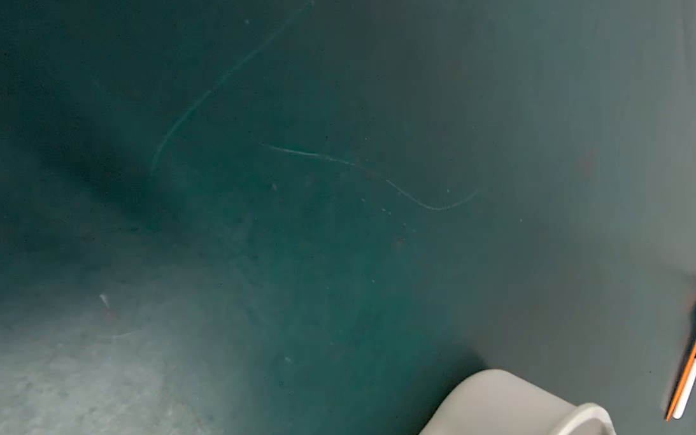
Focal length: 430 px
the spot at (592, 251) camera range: 27.4 centimeters
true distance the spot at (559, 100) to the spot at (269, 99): 15.9 centimeters
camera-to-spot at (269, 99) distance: 14.1 centimeters
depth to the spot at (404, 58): 16.3 centimeters
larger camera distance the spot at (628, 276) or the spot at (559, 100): The spot at (628, 276)
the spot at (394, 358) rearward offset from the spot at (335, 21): 4.7 centimeters
